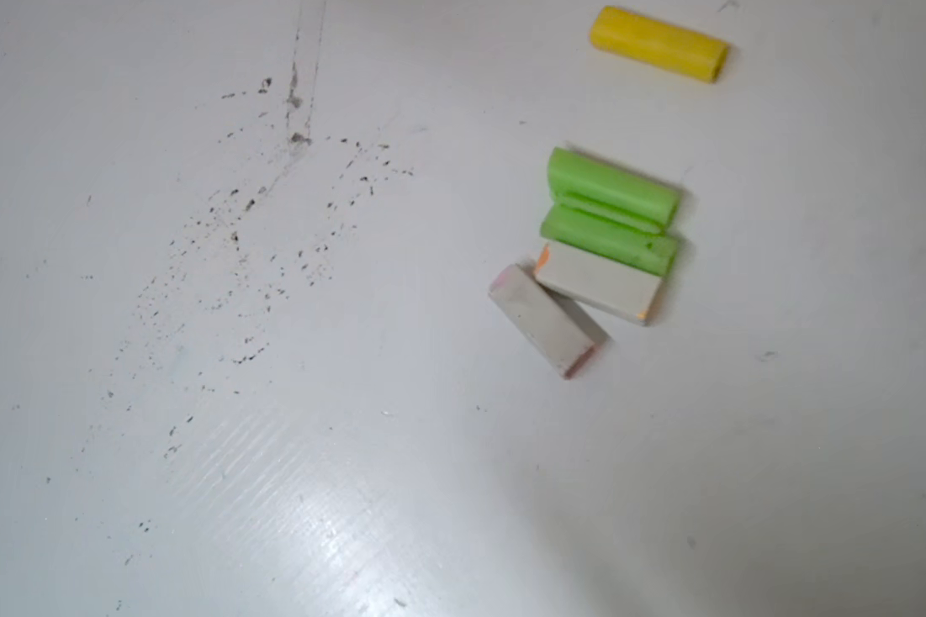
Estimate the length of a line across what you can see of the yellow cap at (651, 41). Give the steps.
Real size: about 4.3 cm
Opposite edges: (593, 24), (722, 63)
Size in pixels = sqrt((722 - 593)^2 + (63 - 24)^2) = 135 px
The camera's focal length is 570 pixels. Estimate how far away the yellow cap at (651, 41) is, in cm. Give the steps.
Depth = focal length * real size / size in pixels = 570 * 4.3 / 135 = 18.2 cm
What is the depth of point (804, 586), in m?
0.150
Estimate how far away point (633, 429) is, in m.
0.170
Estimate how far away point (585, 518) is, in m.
0.170
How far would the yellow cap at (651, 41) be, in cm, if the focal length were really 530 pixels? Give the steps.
Depth = focal length * real size / size in pixels = 530 * 4.3 / 135 = 16.9 cm
